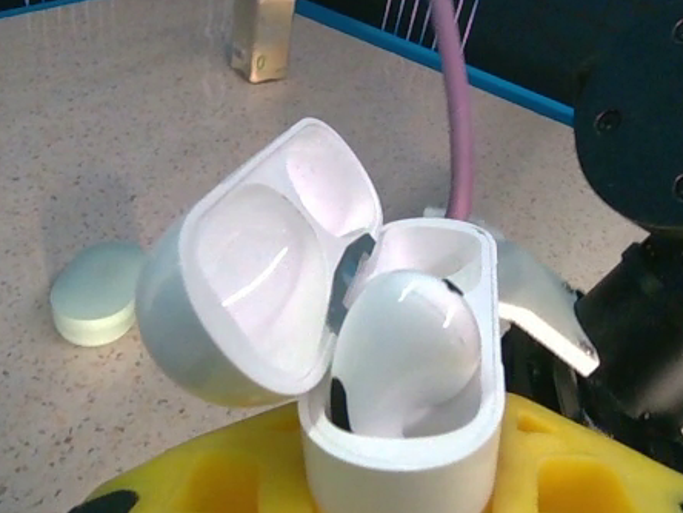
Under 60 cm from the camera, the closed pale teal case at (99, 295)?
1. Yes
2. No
1. Yes
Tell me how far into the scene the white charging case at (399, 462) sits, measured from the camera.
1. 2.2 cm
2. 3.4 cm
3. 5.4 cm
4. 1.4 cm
3. 5.4 cm
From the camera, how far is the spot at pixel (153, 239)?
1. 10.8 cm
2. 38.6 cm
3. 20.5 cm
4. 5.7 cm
2. 38.6 cm
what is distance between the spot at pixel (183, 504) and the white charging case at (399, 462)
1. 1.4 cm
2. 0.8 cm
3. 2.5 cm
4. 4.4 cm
3. 2.5 cm
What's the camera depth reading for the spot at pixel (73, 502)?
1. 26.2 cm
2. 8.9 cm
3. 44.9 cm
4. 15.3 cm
1. 26.2 cm
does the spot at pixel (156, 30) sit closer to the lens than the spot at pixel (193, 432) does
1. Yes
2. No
2. No
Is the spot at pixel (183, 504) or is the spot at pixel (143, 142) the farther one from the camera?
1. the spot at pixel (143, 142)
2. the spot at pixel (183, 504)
1. the spot at pixel (143, 142)
